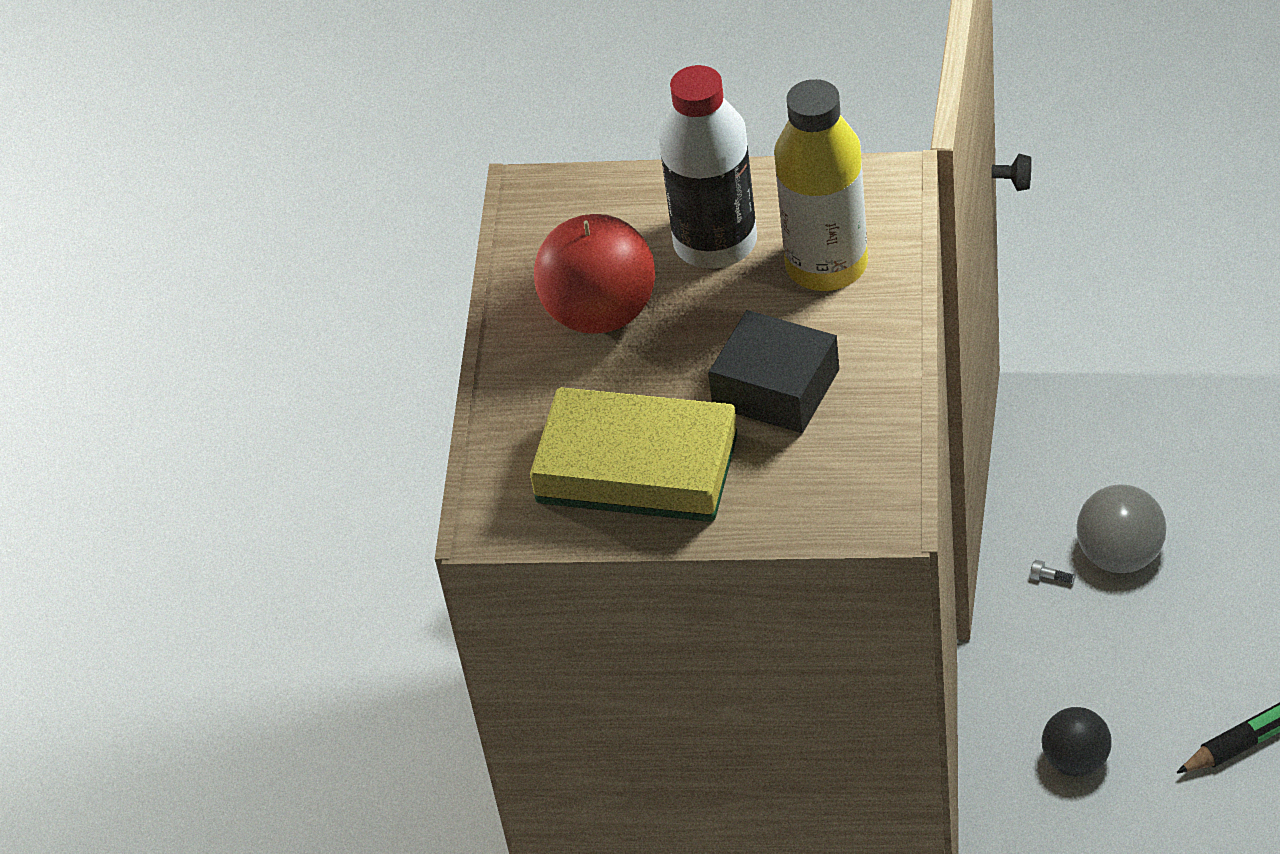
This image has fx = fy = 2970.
Input: Which is more close to camera, the block @ (774, 370) or the bolt @ (1050, 573)?
Output: the block
Input: Pixel (785, 240) nearer to the lens than pixel (1045, 756)?
Output: yes
Input: From the camera's point of view, is the ball @ (1121, 528) more than 550 centimetres away?
Output: no
Input: Guess how far pixel (742, 694) is from the lens. Use cm.
Output: 174 centimetres
Input: depth from camera for pixel (870, 651)
Use cm.
Output: 170 centimetres
Input: What depth would a depth sensor at the camera report for pixel (901, 101)? Use cm.
Output: 261 centimetres
Input: how far apart the block @ (774, 370) and the bolt @ (1050, 573)
Use cm.
Output: 61 centimetres
Input: Is the separation between pixel (471, 754) and the camera under 100 centimetres?
Output: no
